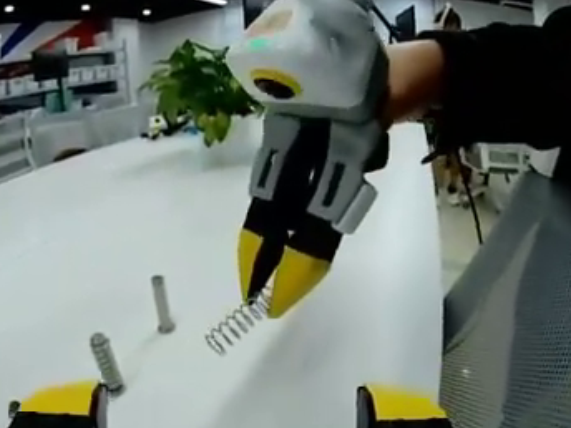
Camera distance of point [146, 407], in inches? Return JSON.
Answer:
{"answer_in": 8.7}
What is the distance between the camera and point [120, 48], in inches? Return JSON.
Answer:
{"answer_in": 218.6}
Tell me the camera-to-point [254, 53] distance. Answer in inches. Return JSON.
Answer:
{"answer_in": 6.3}
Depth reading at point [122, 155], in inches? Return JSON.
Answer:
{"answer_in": 42.9}
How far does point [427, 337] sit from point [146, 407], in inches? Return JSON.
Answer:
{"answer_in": 10.0}
